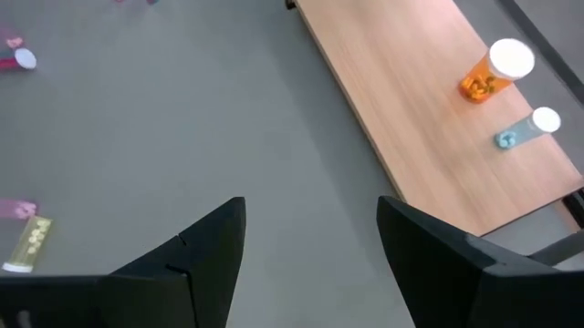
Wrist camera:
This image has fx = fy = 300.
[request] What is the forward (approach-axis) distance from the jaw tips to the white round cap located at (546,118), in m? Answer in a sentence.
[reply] The fingertips would come level with the white round cap located at (546,118) after a forward move of 0.189 metres.
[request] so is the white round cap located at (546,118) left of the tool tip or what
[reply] no
